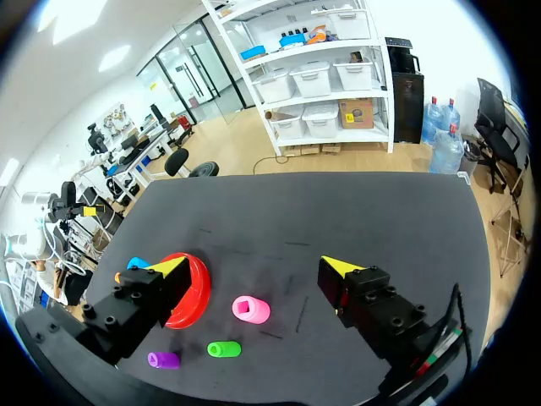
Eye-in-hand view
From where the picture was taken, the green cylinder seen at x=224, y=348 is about 173 millimeters away.
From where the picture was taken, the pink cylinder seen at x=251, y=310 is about 198 millimeters away.
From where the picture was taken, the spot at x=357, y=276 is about 68 millimeters away.
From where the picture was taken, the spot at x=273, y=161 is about 1807 millimeters away.
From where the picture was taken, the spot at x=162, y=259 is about 396 millimeters away.
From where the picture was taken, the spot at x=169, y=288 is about 73 millimeters away.
